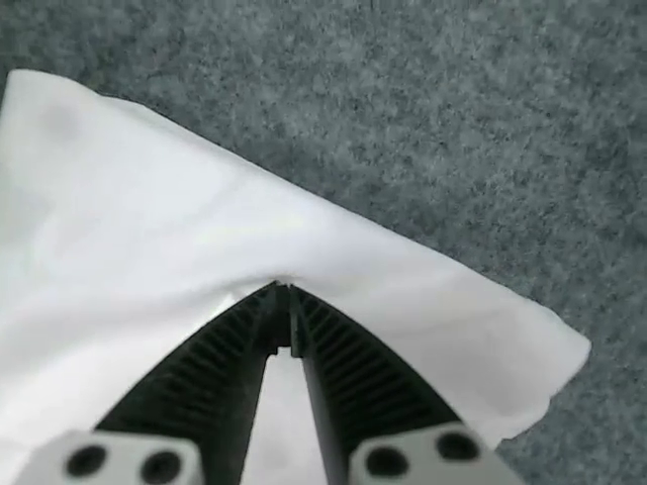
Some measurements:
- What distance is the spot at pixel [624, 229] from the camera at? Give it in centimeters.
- 15.7 centimeters.
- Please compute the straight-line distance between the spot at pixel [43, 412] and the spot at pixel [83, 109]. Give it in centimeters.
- 9.3 centimeters.
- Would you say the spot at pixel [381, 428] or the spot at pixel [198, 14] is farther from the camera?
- The spot at pixel [198, 14].
